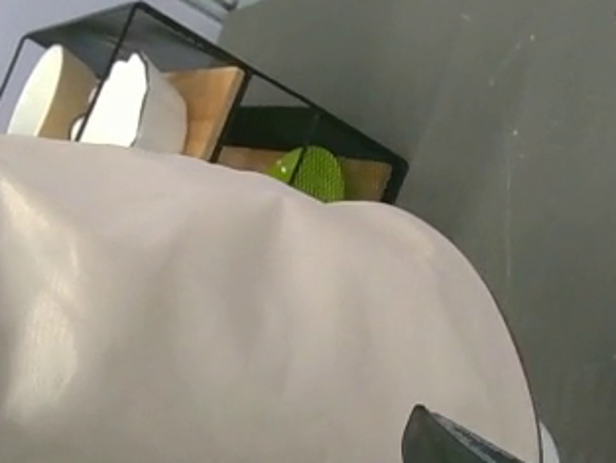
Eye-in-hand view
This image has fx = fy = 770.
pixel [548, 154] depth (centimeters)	53
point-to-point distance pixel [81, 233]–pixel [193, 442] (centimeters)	5
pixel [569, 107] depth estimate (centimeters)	53
